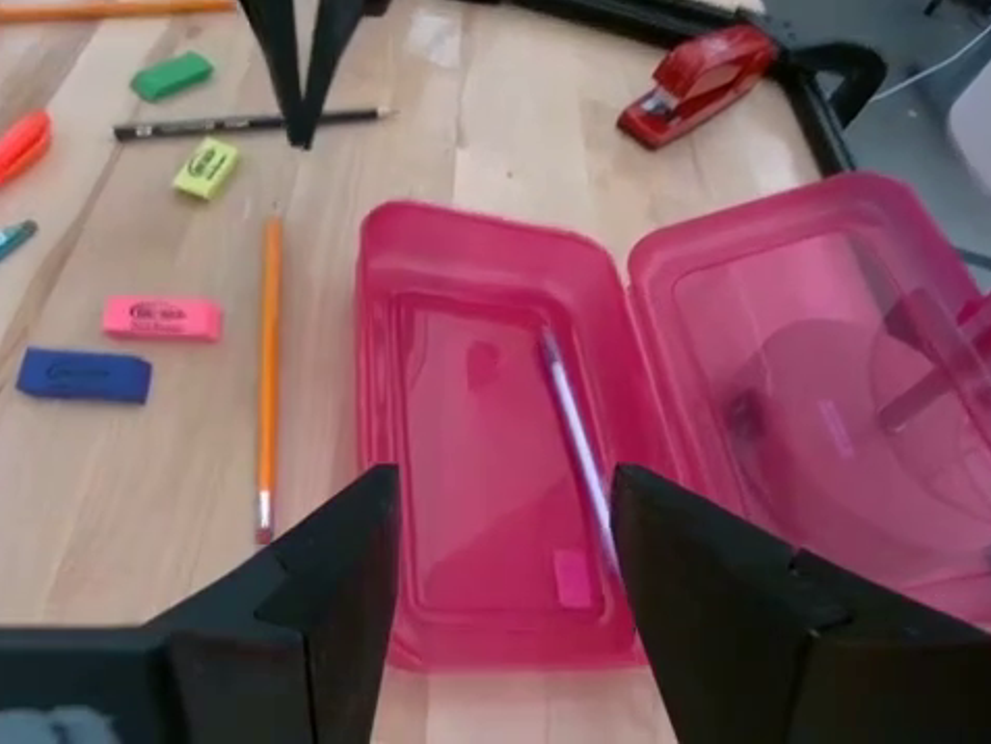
> Which side of the frame, left or right, holds the orange pencil located at column 273, row 267?
Left.
> Of the gripper's right or left sides in the wrist camera view, which one lacks the yellow eraser located at column 212, row 163?
Right.
> If the orange pencil located at column 273, row 267 gets towed away from the middle of the image, which side goes first, left or right?
Left.
